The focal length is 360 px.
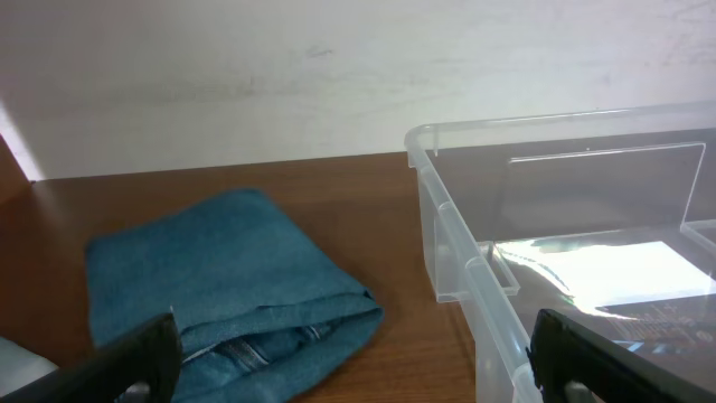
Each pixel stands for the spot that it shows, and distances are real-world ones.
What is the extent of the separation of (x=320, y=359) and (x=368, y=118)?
42.9 centimetres

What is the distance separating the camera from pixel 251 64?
0.558m

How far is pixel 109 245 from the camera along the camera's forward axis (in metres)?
0.339

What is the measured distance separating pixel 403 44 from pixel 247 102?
262mm

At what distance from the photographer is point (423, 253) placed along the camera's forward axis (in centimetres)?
38.8

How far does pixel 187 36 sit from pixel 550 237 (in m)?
0.563

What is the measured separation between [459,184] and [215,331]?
0.808 ft

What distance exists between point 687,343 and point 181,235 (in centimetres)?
43.0

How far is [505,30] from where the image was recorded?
0.543 metres

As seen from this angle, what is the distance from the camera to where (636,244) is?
1.212ft

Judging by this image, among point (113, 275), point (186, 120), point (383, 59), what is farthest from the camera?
point (186, 120)

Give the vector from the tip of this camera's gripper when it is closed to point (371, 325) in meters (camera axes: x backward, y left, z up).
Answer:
(-0.190, -0.011, -0.063)

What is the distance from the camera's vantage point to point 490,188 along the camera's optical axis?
0.358 metres

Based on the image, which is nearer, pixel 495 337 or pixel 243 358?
pixel 495 337

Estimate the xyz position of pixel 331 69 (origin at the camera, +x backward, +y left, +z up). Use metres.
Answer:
(-0.565, 0.043, 0.207)

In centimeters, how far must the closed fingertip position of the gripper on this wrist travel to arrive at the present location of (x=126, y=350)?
5.1

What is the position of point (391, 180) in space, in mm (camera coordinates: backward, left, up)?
(-537, -47, 32)

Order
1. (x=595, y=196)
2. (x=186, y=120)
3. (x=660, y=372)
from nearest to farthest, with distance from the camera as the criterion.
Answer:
(x=660, y=372), (x=595, y=196), (x=186, y=120)

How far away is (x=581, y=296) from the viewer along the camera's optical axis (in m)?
0.317

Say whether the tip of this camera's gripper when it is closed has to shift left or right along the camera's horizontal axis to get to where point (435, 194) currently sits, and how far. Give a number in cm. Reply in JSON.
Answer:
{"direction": "right", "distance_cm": 4.9}

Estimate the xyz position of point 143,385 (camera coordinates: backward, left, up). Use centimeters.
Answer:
(-8.0, 4.8, -4.1)

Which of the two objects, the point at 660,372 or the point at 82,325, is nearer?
the point at 660,372

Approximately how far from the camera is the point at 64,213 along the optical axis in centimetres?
52.6

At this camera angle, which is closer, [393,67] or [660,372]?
[660,372]

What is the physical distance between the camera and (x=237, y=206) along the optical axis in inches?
15.40

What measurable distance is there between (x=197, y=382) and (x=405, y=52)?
50.3cm

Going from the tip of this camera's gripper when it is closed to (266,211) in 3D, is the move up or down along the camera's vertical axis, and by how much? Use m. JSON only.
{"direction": "up", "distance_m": 0.025}
